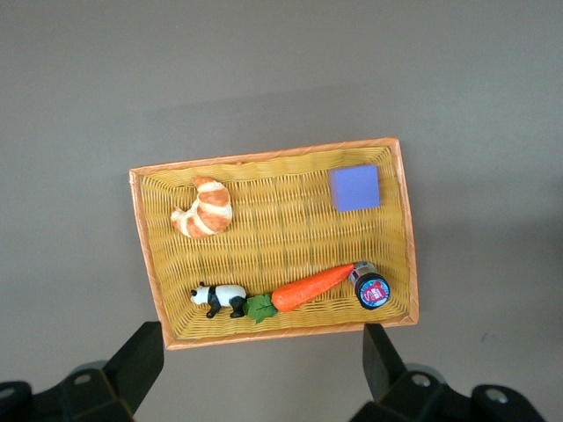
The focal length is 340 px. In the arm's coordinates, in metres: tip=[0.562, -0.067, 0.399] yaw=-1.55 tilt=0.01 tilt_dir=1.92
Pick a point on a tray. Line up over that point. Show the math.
Tray: pixel (286, 235)
Spot straight below the gripper: (280, 230)
Error right in the picture ≈ 0.008 m
Error up in the picture ≈ -0.008 m
Picture right, in the arm's axes = (cos(yaw), sin(yaw)) = (cos(-1.55), sin(-1.55)) = (0.021, -1.000)
Picture up, in the arm's axes = (-sin(yaw), cos(yaw)) = (1.000, 0.021)
Move = error right * picture right + error up * picture up = 0.008 * (0.021, -1.000) + (-0.008) * (1.000, 0.021) = (-0.008, -0.008) m
Goal = tip + move = (0.562, -0.067) + (-0.008, -0.008) = (0.554, -0.075) m
Length of the move = sqrt((-0.008)^2 + (-0.008)^2) = 0.011 m
Already lined up (within 0.02 m)? 0.011 < 0.02, so yes
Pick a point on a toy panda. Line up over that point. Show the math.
Toy panda: pixel (231, 294)
Spot straight below the gripper: (280, 230)
Error right in the picture ≈ -0.081 m
Error up in the picture ≈ -0.098 m
Picture right, in the arm's axes = (cos(yaw), sin(yaw)) = (cos(-1.55), sin(-1.55)) = (0.021, -1.000)
Picture up, in the arm's axes = (-sin(yaw), cos(yaw)) = (1.000, 0.021)
Move = error right * picture right + error up * picture up = -0.081 * (0.021, -1.000) + (-0.098) * (1.000, 0.021) = (-0.100, 0.079) m
Goal = tip + move = (0.562, -0.067) + (-0.100, 0.079) = (0.462, 0.012) m
Length of the move = sqrt((-0.100)^2 + 0.079^2) = 0.127 m
Already lined up (within 0.02 m)? 0.127 >= 0.02, so no
